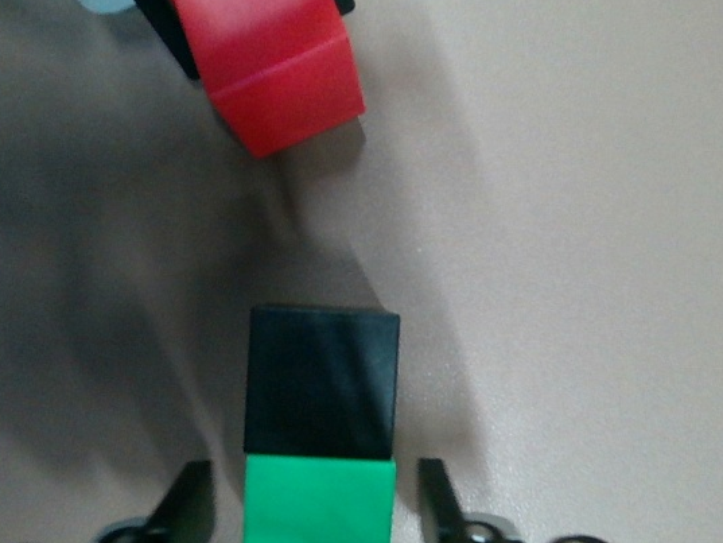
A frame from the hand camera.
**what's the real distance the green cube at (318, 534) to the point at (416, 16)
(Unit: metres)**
0.149 metres

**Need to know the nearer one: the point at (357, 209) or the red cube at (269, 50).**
The red cube at (269, 50)

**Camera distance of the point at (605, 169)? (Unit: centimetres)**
16.4 centimetres

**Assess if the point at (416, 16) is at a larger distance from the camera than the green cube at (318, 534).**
Yes

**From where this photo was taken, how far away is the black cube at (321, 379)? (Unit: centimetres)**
11.4 centimetres

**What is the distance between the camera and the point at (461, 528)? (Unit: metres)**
0.113 metres

